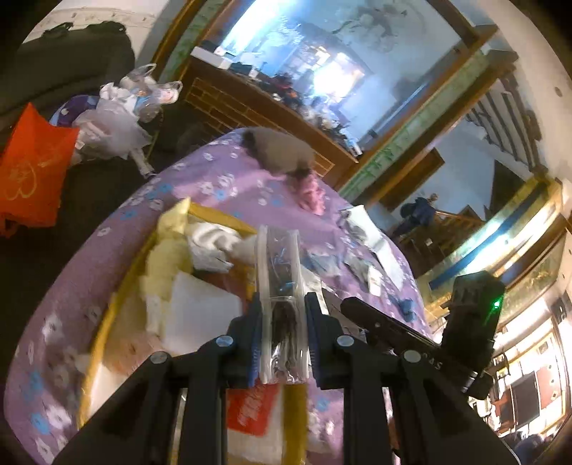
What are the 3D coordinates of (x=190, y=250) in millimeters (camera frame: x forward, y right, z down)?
(193, -89, 8)

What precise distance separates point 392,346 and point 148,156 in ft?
3.376

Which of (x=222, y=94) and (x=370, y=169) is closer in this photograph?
(x=222, y=94)

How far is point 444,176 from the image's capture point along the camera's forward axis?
12.459 ft

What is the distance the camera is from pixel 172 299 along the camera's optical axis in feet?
0.507

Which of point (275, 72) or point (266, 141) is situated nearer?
point (266, 141)

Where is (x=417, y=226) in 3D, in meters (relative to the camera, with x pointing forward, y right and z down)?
(3.021, 2.100, -0.237)

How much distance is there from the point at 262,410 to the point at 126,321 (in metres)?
0.142

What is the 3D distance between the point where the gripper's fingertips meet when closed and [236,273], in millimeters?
138

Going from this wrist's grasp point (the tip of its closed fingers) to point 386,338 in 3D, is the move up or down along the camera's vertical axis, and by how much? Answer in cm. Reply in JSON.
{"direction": "down", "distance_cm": 4.4}

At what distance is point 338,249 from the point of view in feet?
1.714

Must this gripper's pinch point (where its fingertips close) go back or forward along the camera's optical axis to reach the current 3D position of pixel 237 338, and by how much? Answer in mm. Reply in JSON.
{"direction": "back", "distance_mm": 49}

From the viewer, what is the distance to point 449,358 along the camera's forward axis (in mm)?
110

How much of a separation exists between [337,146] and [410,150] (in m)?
0.547

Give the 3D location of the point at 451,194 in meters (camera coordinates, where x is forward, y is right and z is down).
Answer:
(3.842, 3.773, -1.051)

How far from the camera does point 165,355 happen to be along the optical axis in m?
0.065

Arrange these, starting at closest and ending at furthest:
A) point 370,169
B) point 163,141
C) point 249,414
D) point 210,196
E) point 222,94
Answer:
point 249,414
point 210,196
point 163,141
point 222,94
point 370,169

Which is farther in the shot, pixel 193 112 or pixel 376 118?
pixel 376 118

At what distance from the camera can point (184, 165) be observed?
354mm

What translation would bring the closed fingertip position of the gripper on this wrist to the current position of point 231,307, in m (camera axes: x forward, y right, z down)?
(0.060, -0.049, 0.026)

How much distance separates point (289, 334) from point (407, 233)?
12.126 ft

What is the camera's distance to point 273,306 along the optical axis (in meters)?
0.105

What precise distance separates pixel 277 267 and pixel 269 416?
14.6 centimetres

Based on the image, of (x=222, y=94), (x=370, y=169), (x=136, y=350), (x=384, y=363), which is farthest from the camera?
(x=370, y=169)

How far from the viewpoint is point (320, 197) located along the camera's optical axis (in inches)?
24.96

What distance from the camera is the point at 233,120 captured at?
1.067 metres

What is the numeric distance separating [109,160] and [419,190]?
5.220 metres
